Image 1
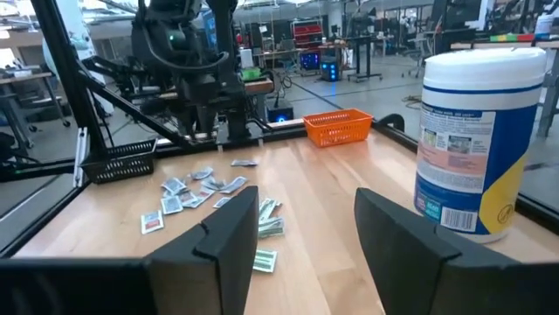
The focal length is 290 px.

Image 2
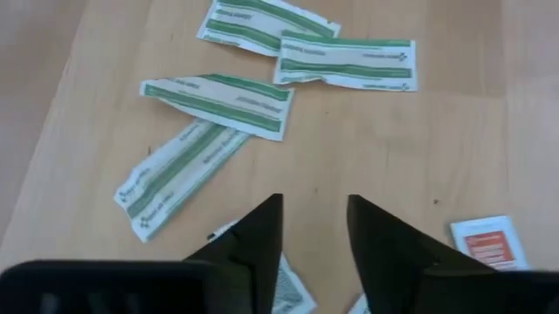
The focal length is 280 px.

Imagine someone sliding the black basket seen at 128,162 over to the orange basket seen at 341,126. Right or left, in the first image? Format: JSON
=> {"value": "right"}
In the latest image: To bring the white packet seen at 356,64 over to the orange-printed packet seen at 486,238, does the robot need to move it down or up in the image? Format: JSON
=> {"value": "down"}
